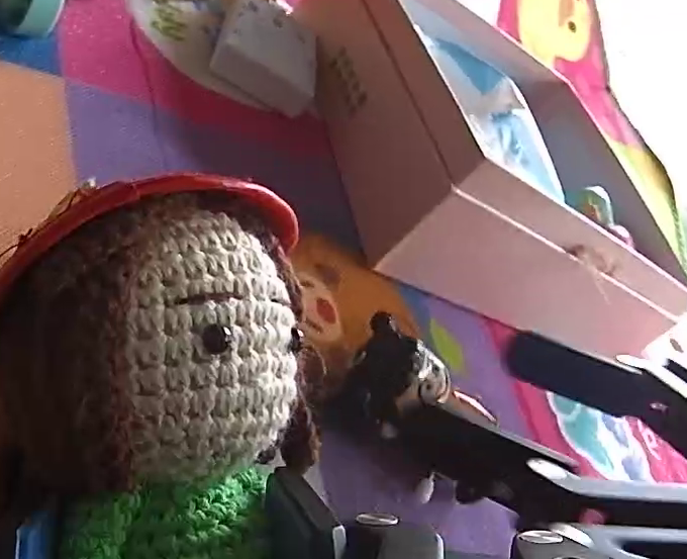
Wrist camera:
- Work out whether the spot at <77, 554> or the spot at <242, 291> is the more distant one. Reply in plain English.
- In terms of distance to the camera, between the spot at <77, 554> and the spot at <242, 291> the larger belongs to the spot at <242, 291>.
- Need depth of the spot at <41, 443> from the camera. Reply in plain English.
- The camera's distance to the spot at <41, 443> comes out to 111mm.
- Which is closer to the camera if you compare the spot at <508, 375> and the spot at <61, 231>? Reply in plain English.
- Of the spot at <61, 231> and the spot at <508, 375>, the one nearer the lens is the spot at <61, 231>.
